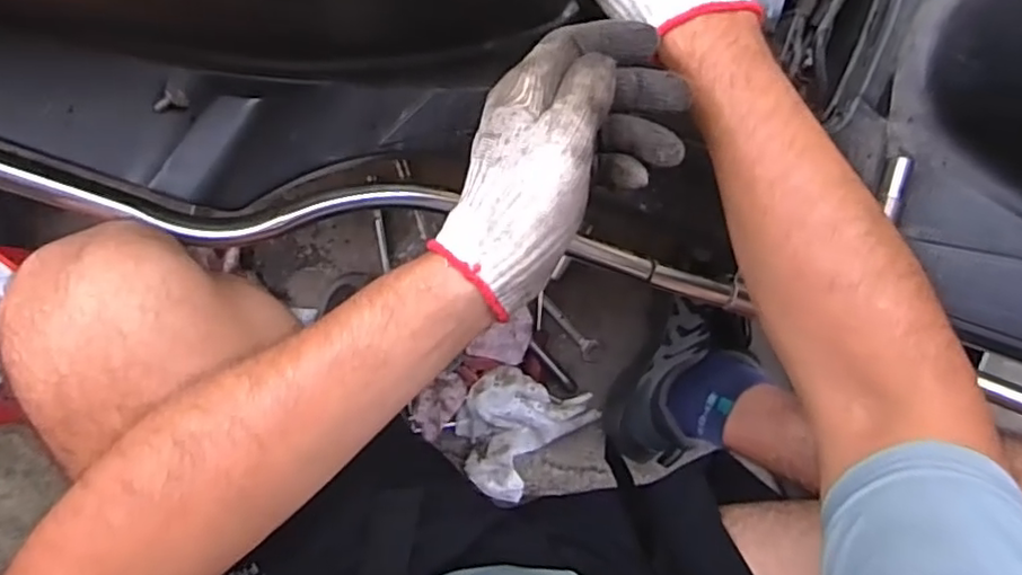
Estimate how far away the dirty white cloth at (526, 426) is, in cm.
77.0
